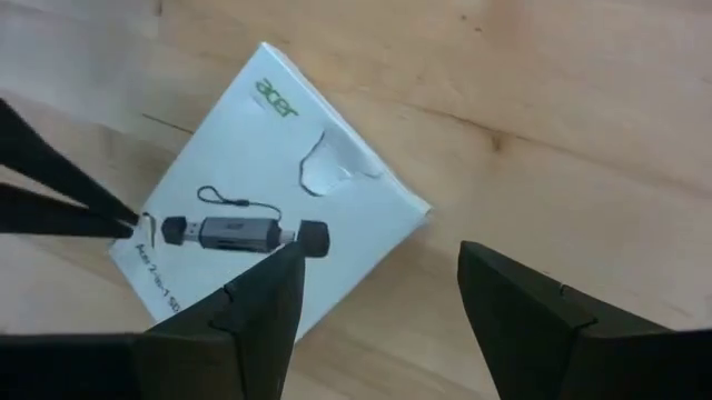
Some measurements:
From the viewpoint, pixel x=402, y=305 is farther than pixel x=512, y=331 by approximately 57 mm.
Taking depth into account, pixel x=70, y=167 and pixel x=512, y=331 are 148 mm apart.
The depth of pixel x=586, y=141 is 112 mm.
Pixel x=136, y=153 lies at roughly 172 mm from the camera.
